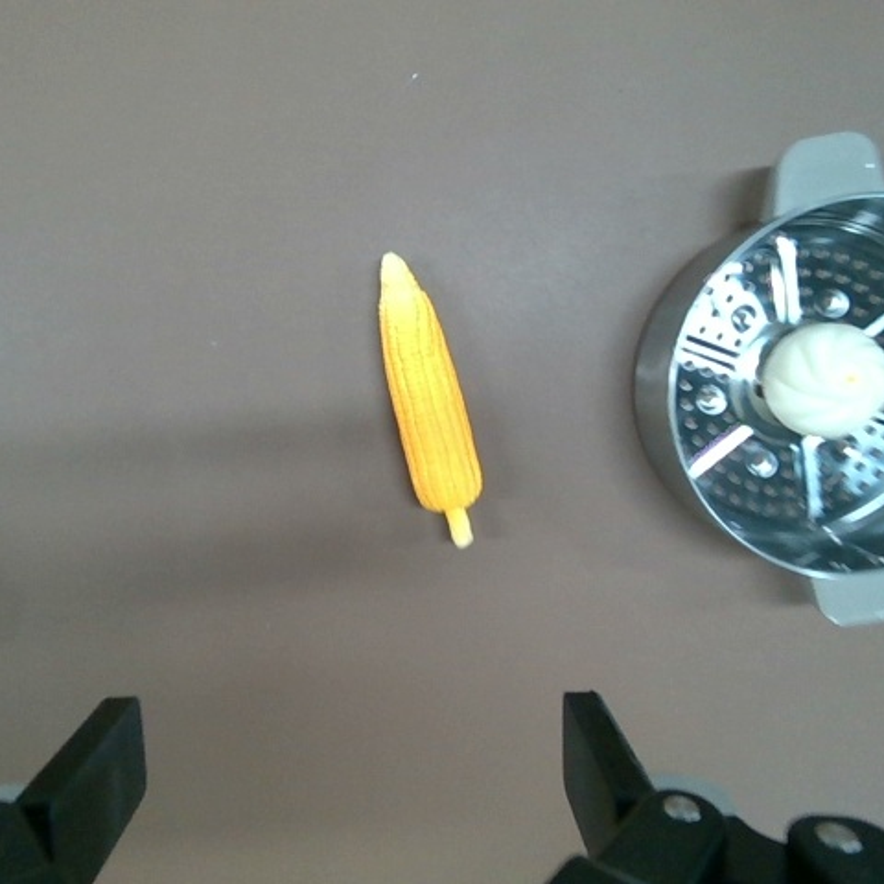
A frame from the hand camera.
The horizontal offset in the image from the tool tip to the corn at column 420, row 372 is 26 mm to the right.
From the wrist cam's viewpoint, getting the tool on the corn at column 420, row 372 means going up.
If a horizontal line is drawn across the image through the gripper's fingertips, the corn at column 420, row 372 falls above it.
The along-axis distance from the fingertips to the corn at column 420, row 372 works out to 325 mm.
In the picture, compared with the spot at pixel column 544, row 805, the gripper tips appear higher.
